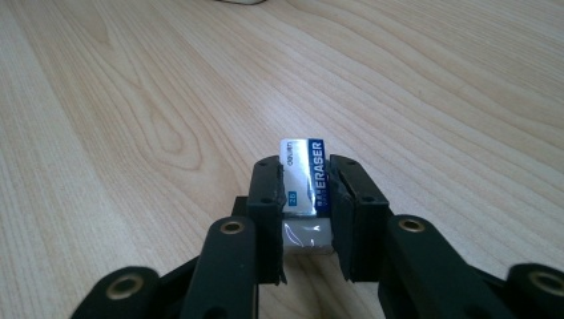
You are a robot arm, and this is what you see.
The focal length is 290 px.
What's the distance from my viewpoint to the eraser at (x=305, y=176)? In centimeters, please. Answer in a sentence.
In camera coordinates, the eraser at (x=305, y=176) has a depth of 9.0 cm.
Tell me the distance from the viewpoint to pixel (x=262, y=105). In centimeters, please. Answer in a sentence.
Along the camera's viewing axis, pixel (x=262, y=105) is 14.2 cm out.
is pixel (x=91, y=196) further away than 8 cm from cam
Yes
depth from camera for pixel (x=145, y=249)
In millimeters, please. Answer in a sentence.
The estimated depth of pixel (x=145, y=249) from the camera is 109 mm.
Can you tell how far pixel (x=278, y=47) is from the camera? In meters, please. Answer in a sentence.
From the viewpoint of this photo, pixel (x=278, y=47) is 0.165 m away.
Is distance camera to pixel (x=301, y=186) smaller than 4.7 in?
Yes
